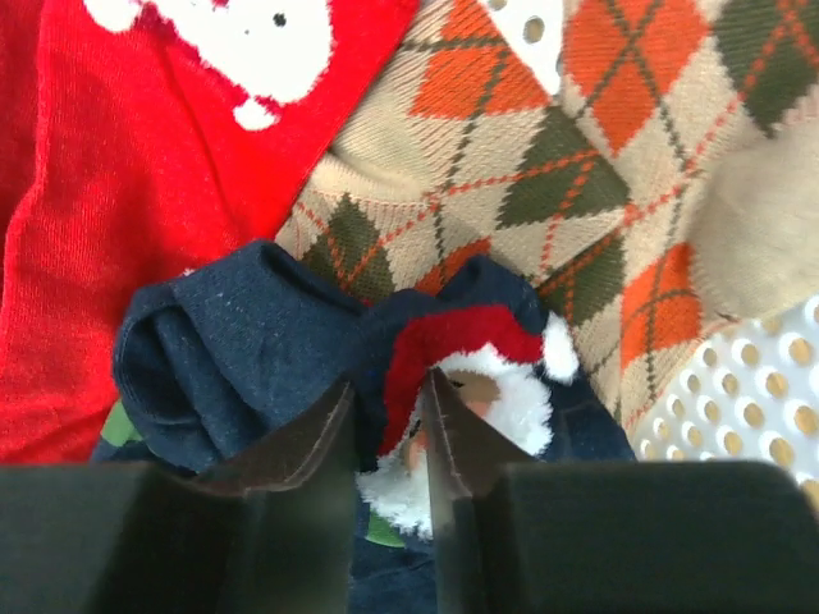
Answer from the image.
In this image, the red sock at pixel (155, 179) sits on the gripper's left.
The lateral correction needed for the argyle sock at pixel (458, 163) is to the right.
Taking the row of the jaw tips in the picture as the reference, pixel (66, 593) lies below it.
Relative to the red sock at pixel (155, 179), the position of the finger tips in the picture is lower.
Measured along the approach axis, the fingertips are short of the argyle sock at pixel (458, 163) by 35 mm.
